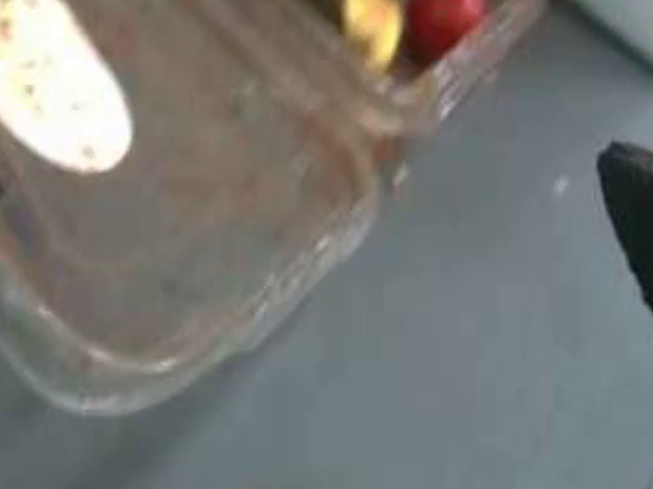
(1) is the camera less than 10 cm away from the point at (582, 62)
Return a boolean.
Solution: False
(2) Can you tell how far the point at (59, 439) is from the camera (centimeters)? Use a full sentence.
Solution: The distance from the camera to the point at (59, 439) is 13.4 cm.
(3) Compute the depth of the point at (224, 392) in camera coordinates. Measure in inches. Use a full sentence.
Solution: Along the camera's viewing axis, the point at (224, 392) is 6.0 in out.
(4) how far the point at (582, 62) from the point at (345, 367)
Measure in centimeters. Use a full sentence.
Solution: A straight line from the point at (582, 62) to the point at (345, 367) would be 15.5 cm long.
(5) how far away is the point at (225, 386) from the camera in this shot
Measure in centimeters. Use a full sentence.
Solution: The range from the camera to the point at (225, 386) is 15.3 cm.
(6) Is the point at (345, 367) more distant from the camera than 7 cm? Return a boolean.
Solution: True
